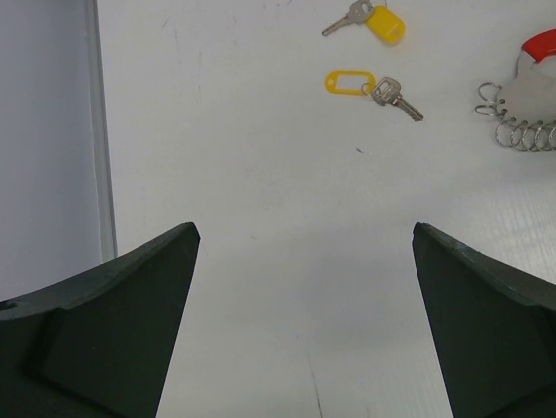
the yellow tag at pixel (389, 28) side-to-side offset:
right by 2.9 in
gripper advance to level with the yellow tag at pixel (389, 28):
9.8 in
